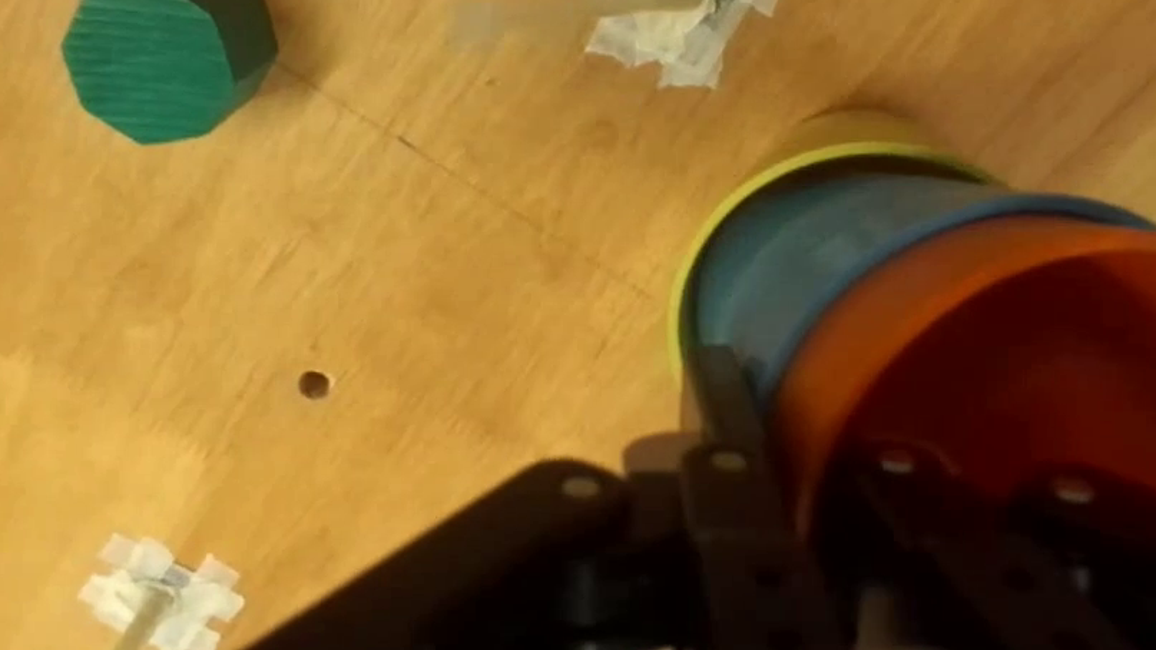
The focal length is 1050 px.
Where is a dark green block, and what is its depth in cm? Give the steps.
Position in the image: (156, 53)
Opposite edges: (70, 82), (272, 23)
Apparent size = √((272 − 70)² + (82 − 23)²) = 210 px
Physical size ≈ 4.9 cm
Distance from the camera = focal length × physical size ÷ apparent size = 1050 × 4.9 ÷ 210 = 24.5 cm
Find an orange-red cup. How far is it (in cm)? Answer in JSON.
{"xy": [1138, 377], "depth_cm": 18.0}
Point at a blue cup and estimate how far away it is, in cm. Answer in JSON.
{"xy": [815, 225], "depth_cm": 17.9}
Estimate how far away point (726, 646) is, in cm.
8.7
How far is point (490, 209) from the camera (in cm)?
28.9
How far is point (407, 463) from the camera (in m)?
0.323
